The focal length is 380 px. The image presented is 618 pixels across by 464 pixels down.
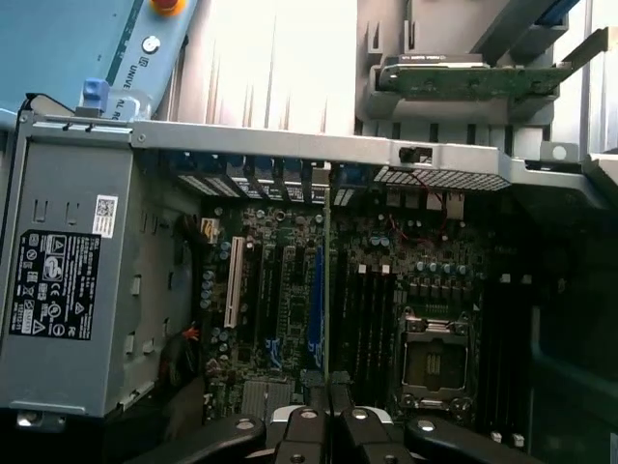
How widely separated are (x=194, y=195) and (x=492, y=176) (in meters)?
0.251

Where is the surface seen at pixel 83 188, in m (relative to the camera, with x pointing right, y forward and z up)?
(-0.139, 0.233, 0.030)

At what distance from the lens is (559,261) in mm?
331

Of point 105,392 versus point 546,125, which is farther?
point 546,125

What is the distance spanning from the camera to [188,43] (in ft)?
1.340

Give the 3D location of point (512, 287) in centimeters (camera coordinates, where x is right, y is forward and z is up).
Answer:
(19.7, 36.4, -4.9)

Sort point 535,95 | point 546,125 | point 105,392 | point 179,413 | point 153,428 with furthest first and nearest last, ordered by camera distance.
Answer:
point 546,125, point 535,95, point 179,413, point 153,428, point 105,392

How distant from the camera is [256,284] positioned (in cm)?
37.1

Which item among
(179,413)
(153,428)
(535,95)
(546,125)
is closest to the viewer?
(153,428)

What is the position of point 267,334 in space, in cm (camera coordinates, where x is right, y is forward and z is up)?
(-3.9, 36.8, -9.5)

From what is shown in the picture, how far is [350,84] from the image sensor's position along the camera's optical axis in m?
0.403

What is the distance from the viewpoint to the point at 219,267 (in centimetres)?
37.3

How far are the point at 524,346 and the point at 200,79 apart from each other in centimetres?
42.6

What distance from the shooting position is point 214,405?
364 millimetres

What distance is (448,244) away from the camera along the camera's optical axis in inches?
14.69

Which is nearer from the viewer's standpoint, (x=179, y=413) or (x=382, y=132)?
(x=179, y=413)

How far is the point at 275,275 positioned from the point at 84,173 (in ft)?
0.628

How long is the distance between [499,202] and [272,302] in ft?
0.769

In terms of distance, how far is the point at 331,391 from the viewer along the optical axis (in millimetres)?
131

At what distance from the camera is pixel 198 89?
0.404 meters

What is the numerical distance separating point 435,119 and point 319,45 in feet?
0.482

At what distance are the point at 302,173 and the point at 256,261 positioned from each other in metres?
0.132

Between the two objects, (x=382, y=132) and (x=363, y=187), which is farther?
(x=382, y=132)
